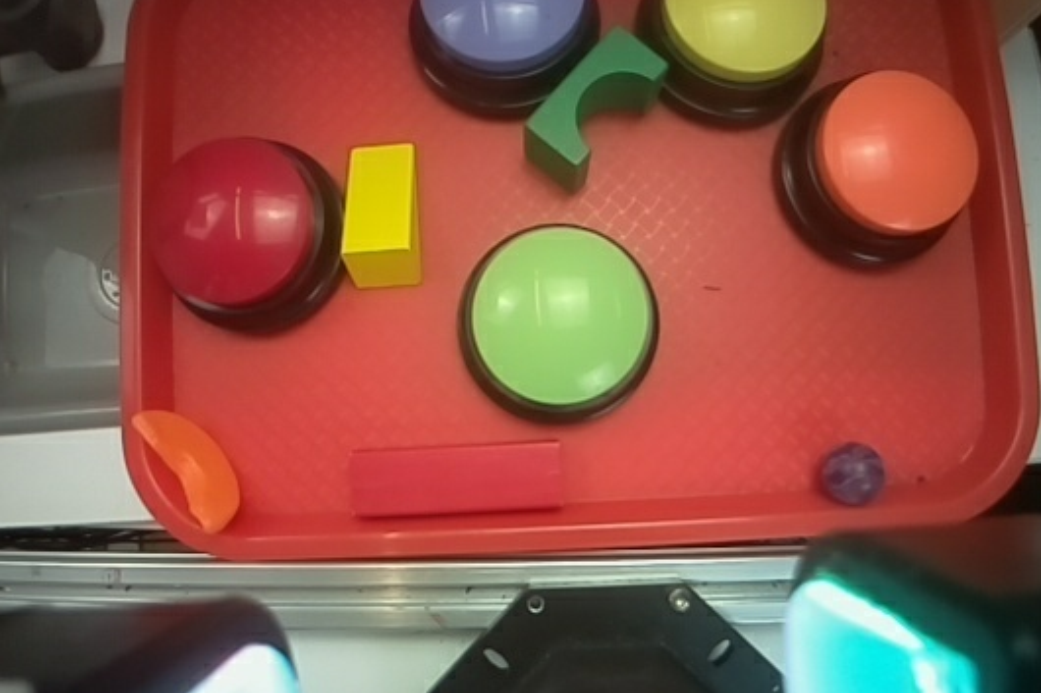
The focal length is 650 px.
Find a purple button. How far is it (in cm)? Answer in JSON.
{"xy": [505, 0], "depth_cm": 26.5}
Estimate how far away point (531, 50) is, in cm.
26.6
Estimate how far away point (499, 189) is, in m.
0.30
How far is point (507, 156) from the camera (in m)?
0.30
